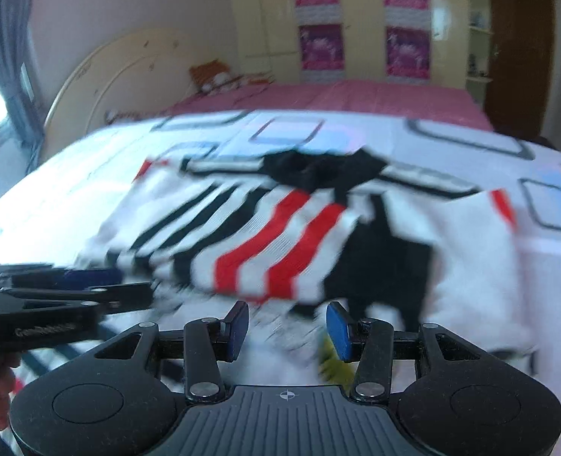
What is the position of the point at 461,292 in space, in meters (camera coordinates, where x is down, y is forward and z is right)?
(0.047, 0.178, 0.136)

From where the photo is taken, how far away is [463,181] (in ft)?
0.96

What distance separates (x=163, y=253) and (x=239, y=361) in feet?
0.39

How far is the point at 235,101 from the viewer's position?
1667 millimetres

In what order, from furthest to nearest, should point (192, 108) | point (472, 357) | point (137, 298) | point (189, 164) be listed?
point (192, 108)
point (189, 164)
point (137, 298)
point (472, 357)

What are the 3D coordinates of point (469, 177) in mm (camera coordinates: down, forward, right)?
(-69, 303, 243)

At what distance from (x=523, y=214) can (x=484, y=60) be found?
2819mm

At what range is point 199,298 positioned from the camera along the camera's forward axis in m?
0.21

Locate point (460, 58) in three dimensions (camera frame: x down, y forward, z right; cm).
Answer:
(-145.3, 169.7, 149.1)

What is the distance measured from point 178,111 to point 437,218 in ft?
5.40

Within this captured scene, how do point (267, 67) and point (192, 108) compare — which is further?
point (267, 67)

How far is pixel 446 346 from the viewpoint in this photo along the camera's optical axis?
0.07 meters

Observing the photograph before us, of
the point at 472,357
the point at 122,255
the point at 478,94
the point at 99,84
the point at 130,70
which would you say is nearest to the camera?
the point at 472,357

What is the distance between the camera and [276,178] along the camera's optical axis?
0.34 m

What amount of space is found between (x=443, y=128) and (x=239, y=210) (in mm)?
406

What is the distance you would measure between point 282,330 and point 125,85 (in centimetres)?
162.4

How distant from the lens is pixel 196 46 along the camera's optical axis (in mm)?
1720

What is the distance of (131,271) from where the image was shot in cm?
22.9

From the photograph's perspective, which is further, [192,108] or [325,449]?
[192,108]

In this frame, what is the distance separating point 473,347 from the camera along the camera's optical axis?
64 mm

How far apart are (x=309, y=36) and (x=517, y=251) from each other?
249.8cm

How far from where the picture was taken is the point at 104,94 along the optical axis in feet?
3.74

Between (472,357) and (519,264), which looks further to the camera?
(519,264)
